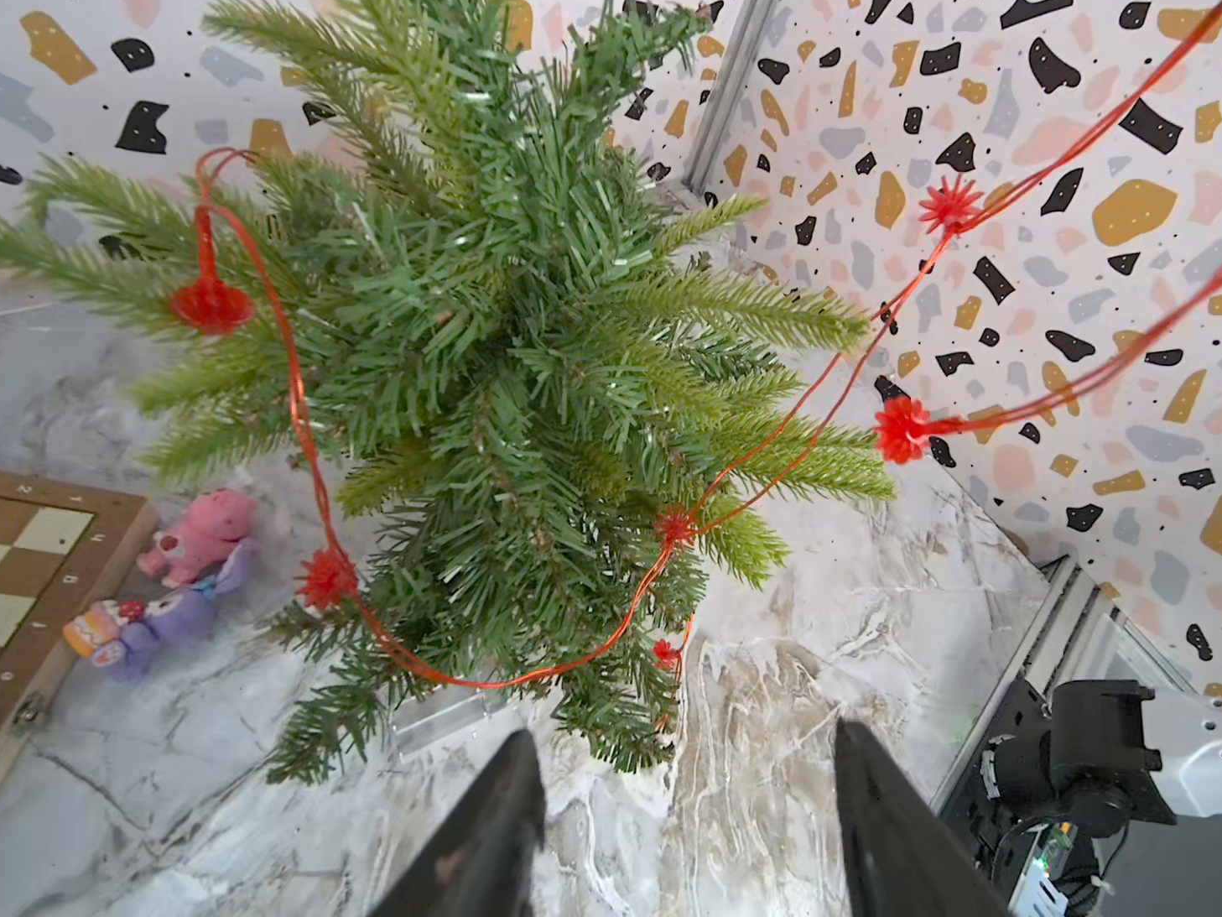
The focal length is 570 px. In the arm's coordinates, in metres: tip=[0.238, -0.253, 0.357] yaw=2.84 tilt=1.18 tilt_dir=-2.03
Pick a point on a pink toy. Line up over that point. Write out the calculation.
Pink toy: pixel (196, 544)
Where the gripper would land: (491, 879)
Offset right in the image ≈ -0.222 m
Offset up in the image ≈ 0.157 m
Image right, in the arm's axes = (cos(yaw), sin(yaw)) = (cos(2.84), sin(2.84)) = (-0.955, 0.297)
Image up, in the arm's axes = (-sin(yaw), cos(yaw)) = (-0.297, -0.955)
Move = offset right · image right + offset up · image up = -0.222 · (-0.955, 0.297) + 0.157 · (-0.297, -0.955) = (0.165, -0.216) m
Target = tip + move = (0.238, -0.253) + (0.165, -0.216) = (0.403, -0.469) m
Length of the move = √(0.165² + (-0.216)²) = 0.272 m
Lined up before moving (within 0.02 m)? 0.272 ≥ 0.02, so no
